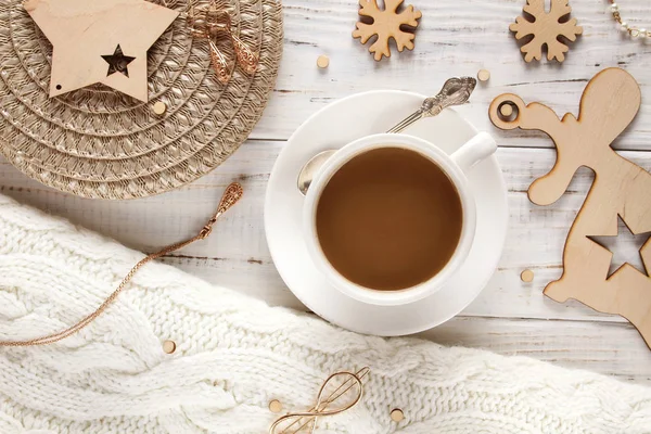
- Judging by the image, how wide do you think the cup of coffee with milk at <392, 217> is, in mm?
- About 98 millimeters
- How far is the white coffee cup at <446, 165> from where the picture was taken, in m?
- About 0.54 meters
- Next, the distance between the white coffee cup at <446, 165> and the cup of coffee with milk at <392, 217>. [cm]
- About 5 centimeters
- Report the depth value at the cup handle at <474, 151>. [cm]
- About 54 centimeters
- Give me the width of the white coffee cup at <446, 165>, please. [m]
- About 0.09 meters
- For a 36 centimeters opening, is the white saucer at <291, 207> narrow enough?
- Yes
